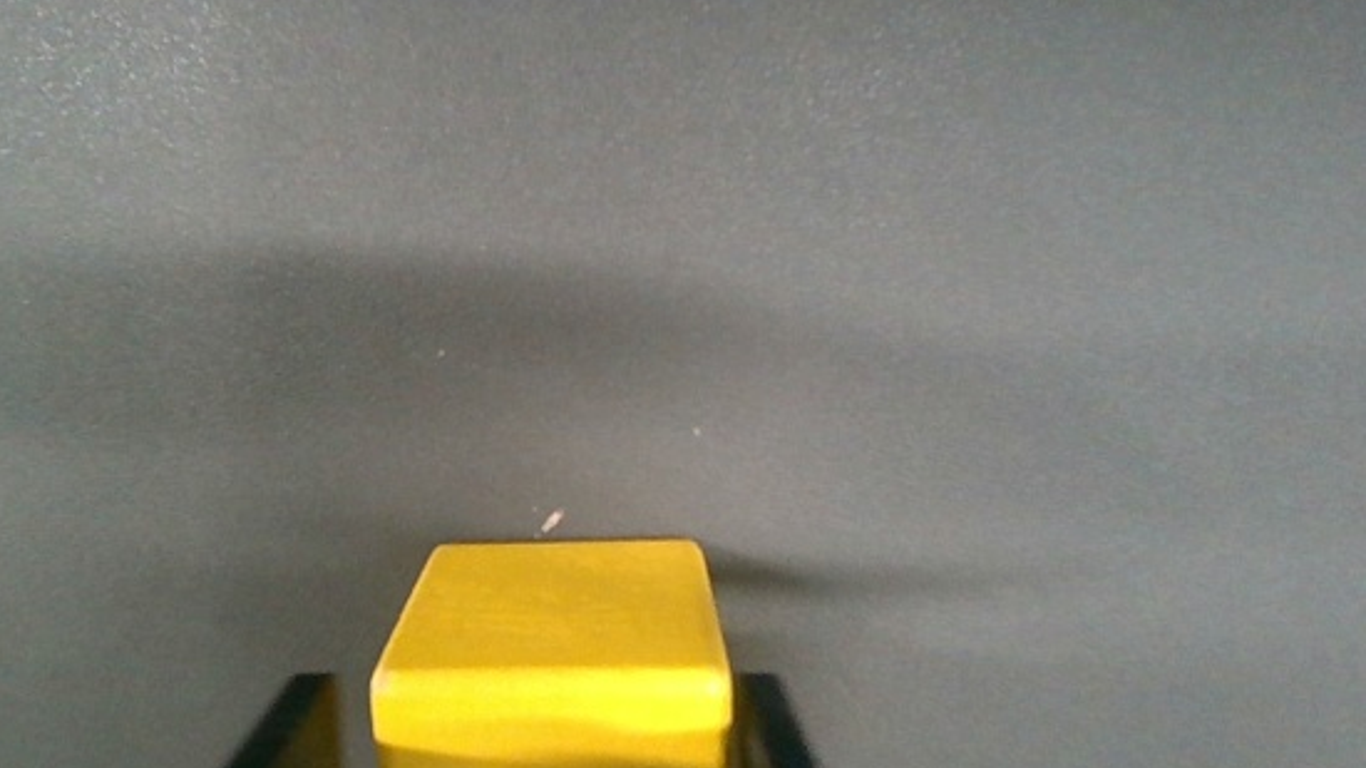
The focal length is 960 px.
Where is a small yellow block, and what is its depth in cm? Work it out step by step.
Pixel: (552, 682)
Edge pixels: (381, 756), (726, 756)
Size in the image = 726 - 381 = 345 px
Real size ~ 4.7 cm
Distance from the camera = focal length * real size / size in the image = 960 * 4.7 / 345 = 13.1 cm
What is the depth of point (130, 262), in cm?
16.9
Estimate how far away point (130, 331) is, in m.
0.17
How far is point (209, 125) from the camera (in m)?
0.16
